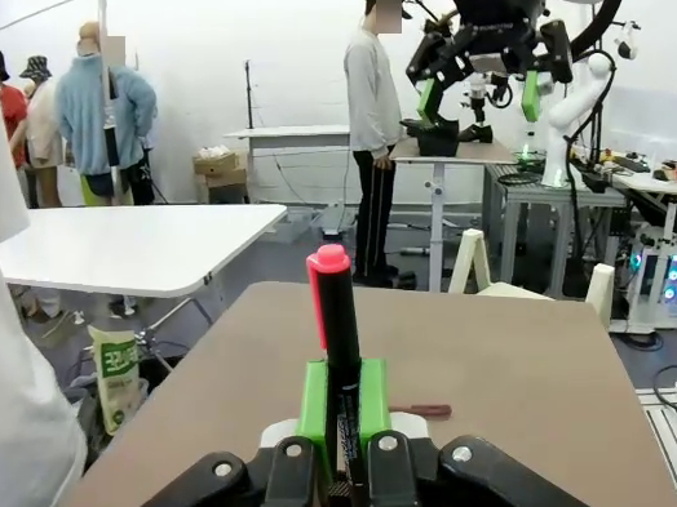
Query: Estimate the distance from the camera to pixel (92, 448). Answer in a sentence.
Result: I'd estimate 1.44 metres.
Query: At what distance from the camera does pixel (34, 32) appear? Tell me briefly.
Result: Roughly 4.20 metres.
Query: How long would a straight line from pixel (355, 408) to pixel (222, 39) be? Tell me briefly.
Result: Best guess: 4.37 metres.
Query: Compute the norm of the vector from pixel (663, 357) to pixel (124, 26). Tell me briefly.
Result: Close to 5.18 metres.
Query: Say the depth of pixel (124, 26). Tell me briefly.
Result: Roughly 3.99 metres from the viewpoint.
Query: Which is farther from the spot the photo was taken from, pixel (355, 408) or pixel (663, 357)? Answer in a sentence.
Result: Pixel (663, 357) is the more distant one.
